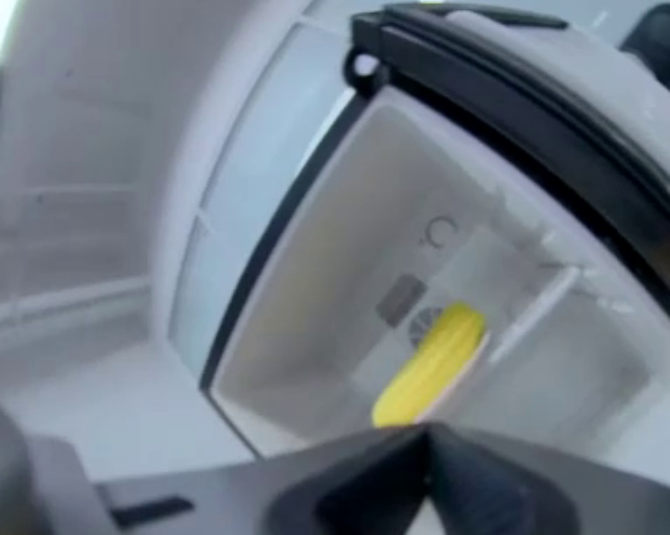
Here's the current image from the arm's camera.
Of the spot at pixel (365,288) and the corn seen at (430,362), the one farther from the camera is the spot at pixel (365,288).
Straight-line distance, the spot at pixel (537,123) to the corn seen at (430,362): eight inches.
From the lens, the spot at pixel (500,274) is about twelve inches away.
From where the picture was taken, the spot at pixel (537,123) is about four inches away.
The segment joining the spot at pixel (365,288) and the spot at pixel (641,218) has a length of fourteen inches.
